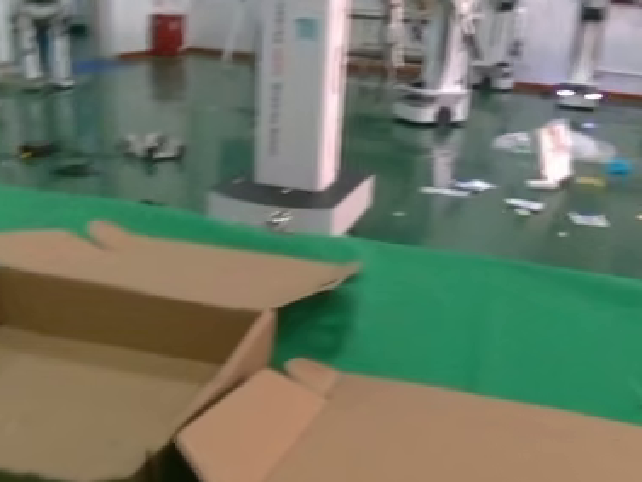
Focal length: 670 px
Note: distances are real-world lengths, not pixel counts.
Distance between the spot at pixel 87,89 and the spot at pixel 523,448 please 638cm
1800cm: is the spot at pixel 164,51 farther than that from the camera? Write 1 for yes and 0 for no. 0
From the camera's point of view, is the spot at pixel 126,273 more than 40cm away? Write 1 for yes and 0 for no. 1
